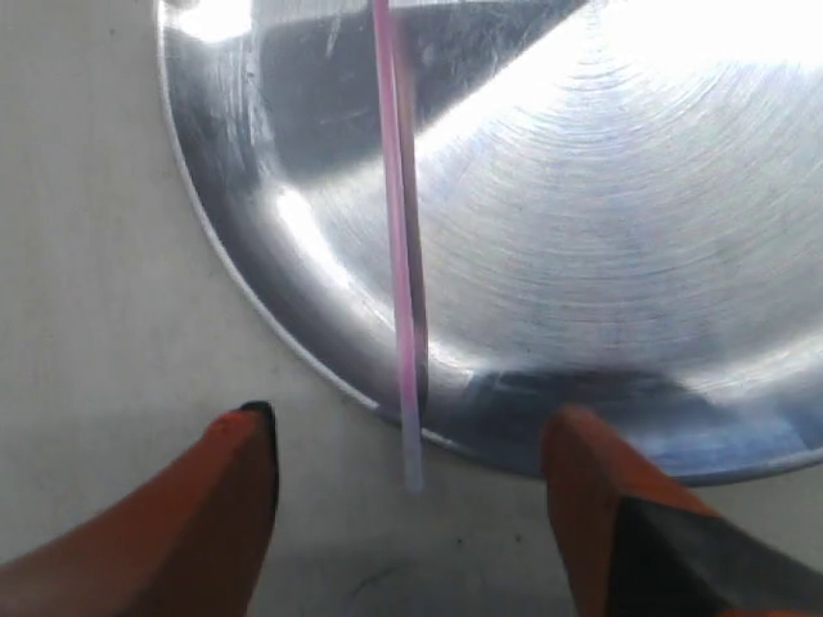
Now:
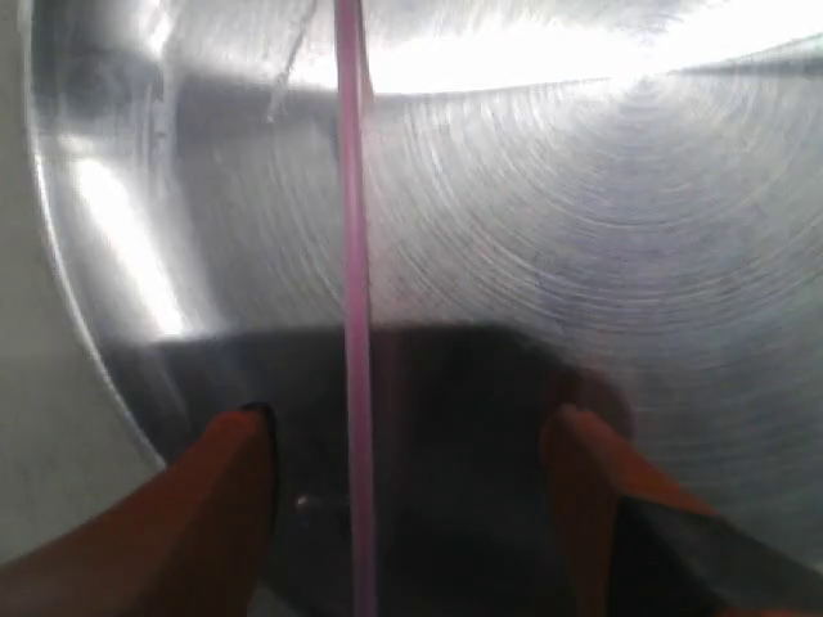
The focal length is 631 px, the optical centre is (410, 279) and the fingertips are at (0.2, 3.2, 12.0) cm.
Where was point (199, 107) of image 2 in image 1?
[277, 50]
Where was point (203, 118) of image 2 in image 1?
[280, 59]
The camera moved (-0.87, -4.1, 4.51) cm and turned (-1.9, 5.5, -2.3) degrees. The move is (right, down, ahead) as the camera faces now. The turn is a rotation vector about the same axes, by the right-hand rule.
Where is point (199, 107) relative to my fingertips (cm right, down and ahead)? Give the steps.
In image 1: (277, 50)
Lens distortion: small
Corrected for the turn = (277, 50) rotated by (1.9, -5.5, 2.3) degrees = (220, 13)
Parallax in y = 13 - 107 = -94 px
Pixels from centre = 13 - 279 = -266 px
Depth = (focal length * move down - pixels from centre * move ahead) / parallax = (631 * (-4.1) - (-266) * 4.51) / (-94) = (-2587.1 - (-1199.66)) / (-94) = -1387.44 / (-94) = 14.8 cm
Right of the camera = (x - centre x) * depth / focal length = (199 - 410) * 14.8 / 631 = -4.9 cm
Down from the camera = (y - centre y) * depth / focal length = (107 - 279) * 14.8 / 631 = -4.0 cm
From the fingertips = (right, down, depth) - fingertips = (-4.9, -4.0, 14.8) - (0.2, 3.2, 12.0) = (-5.1, -7.2, 2.8) cm
Would the fingertips close on that exact spot? no
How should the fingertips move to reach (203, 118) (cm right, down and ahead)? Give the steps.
In image 1: (280, 59)
Lens distortion: small
Corrected for the turn = (280, 59) rotated by (1.9, -5.5, 2.3) degrees = (223, 23)
Parallax in y = 23 - 118 = -95 px
Pixels from centre = 23 - 279 = -256 px
Depth = (focal length * move down - pixels from centre * move ahead) / parallax = (631 * (-4.1) - (-256) * 4.51) / (-95) = (-2587.1 - (-1154.56)) / (-95) = -1432.54 / (-95) = 15.1 cm
Right of the camera = (x - centre x) * depth / focal length = (203 - 410) * 15.1 / 631 = -5.0 cm
Down from the camera = (y - centre y) * depth / focal length = (118 - 279) * 15.1 / 631 = -3.9 cm
From the fingertips = (right, down, depth) - fingertips = (-5.0, -3.9, 15.1) - (0.2, 3.2, 12.0) = (-5.2, -7.1, 3.1) cm
Would the fingertips close on that exact spot? no
